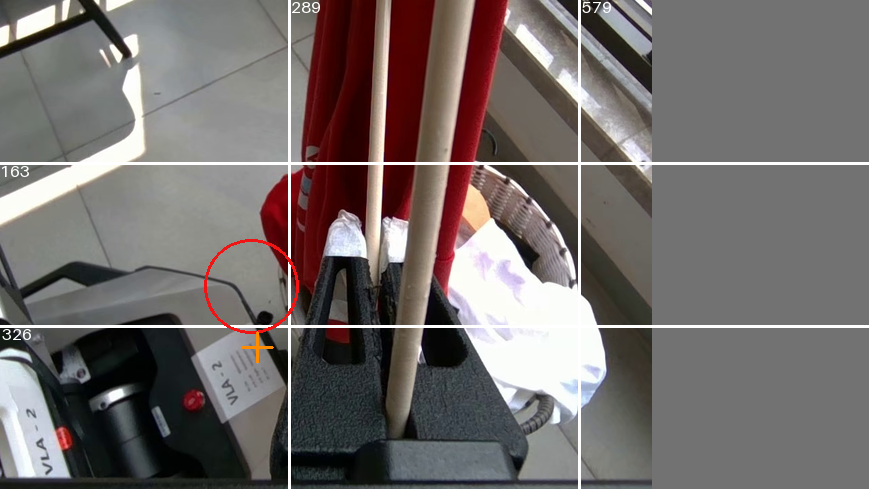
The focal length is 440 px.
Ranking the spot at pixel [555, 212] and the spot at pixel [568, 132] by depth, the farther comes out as the spot at pixel [555, 212].
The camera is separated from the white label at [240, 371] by 61.6 cm.
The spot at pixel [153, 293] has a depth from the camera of 66.7 cm.
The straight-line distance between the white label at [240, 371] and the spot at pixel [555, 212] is 70.9 cm.
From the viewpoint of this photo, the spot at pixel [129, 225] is 97.9 cm away.
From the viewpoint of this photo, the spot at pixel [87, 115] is 109.7 cm away.
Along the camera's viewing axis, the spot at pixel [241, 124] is 107.4 cm out.
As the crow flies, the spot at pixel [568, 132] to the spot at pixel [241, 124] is 70.8 cm.
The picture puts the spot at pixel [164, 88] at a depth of 112.1 cm.
